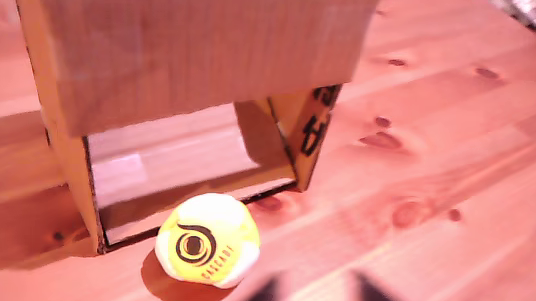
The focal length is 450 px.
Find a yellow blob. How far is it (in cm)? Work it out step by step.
Position in the image: (208, 242)
Endpoints: (160, 229), (259, 248)
Apparent size = √((259 − 160)² + (248 − 229)²) = 101 px
Real size ≈ 5.7 cm
Distance from the camera = focal length × real size ÷ apparent size = 450 × 5.7 ÷ 101 = 25.4 cm
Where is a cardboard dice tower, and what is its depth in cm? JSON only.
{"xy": [192, 60], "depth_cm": 19.6}
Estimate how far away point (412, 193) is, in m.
0.363
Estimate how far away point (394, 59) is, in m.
0.488
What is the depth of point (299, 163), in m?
0.330
